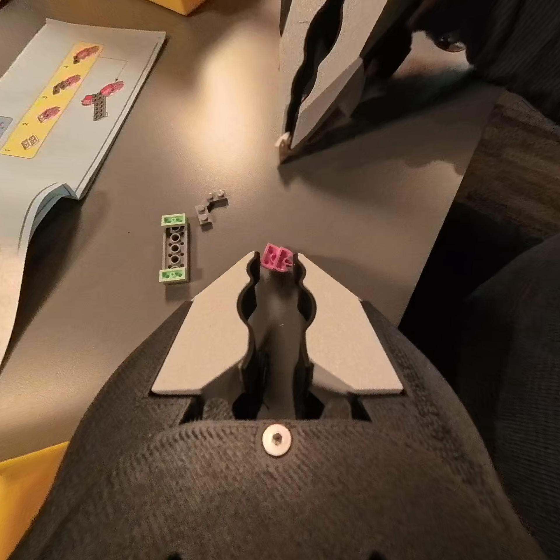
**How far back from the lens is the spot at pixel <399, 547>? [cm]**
It's 3.8 centimetres away.

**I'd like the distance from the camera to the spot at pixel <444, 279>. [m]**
0.276 metres from the camera.

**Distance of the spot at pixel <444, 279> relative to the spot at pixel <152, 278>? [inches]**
Around 11.9 inches, point to point.

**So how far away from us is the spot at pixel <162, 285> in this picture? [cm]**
Roughly 15.4 centimetres.

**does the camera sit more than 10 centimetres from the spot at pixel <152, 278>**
yes

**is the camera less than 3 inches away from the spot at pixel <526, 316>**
no

